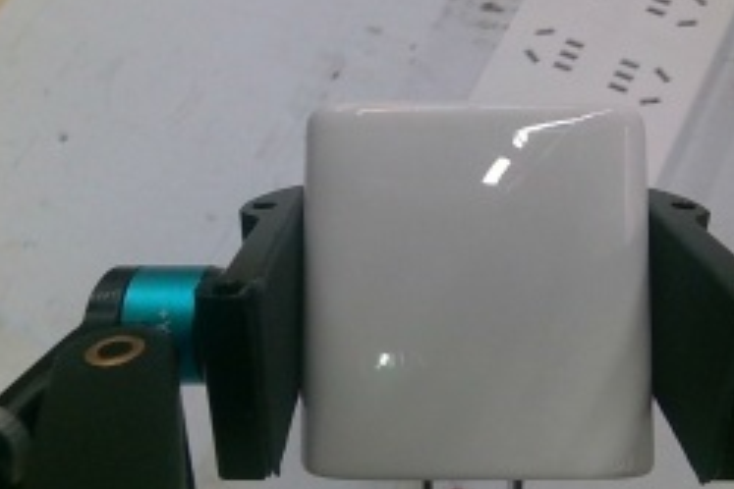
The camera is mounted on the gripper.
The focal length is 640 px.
> If the arm reached for the image centre instead of the white power strip @ x=620, y=25, which way would it need to shift to reach the white power strip @ x=620, y=25, right or left?
Right
> Would the white power strip @ x=620, y=25 be in the half of this photo touching the neighbouring image if the neighbour went on the left?
No
